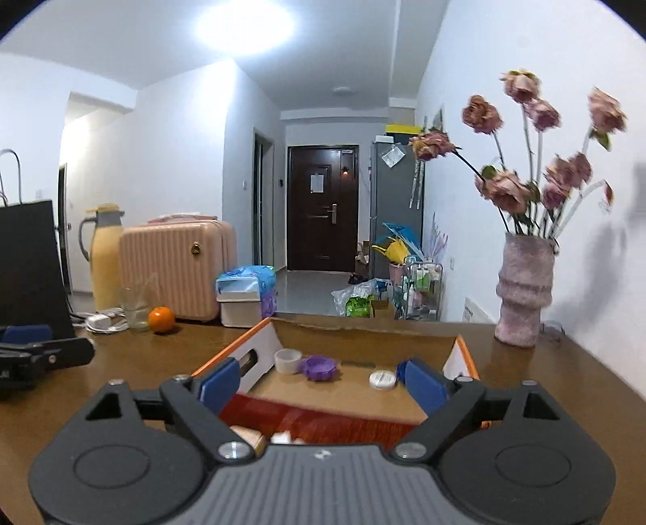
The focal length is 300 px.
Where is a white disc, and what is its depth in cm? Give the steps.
Position in the image: (382, 380)
Opposite edges: (368, 380), (397, 380)
Apparent size = 397 - 368 = 29 px
Physical size ≈ 4.5 cm
Depth = focal length * physical size / apparent size = 300 * 4.5 / 29 = 46.6 cm
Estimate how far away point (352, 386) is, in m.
0.437
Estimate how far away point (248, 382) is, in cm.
41.5
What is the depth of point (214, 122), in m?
2.532
